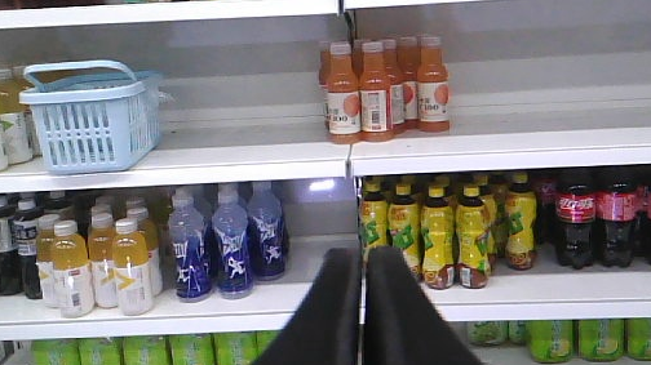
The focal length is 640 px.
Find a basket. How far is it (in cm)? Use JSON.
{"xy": [97, 119], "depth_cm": 112.0}
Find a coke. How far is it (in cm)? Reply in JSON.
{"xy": [576, 187], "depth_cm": 130.3}
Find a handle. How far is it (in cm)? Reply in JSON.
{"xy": [79, 65], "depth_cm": 109.5}
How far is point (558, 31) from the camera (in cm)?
142.3
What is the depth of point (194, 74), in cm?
147.7
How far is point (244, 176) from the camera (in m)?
1.159
